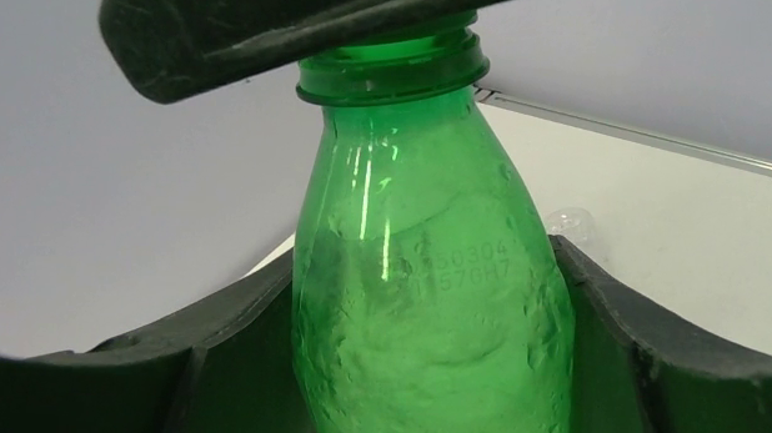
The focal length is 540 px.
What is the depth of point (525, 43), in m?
0.923
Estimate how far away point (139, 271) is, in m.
0.640
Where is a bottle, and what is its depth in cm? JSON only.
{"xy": [434, 310], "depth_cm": 9.1}
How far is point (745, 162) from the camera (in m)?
0.760
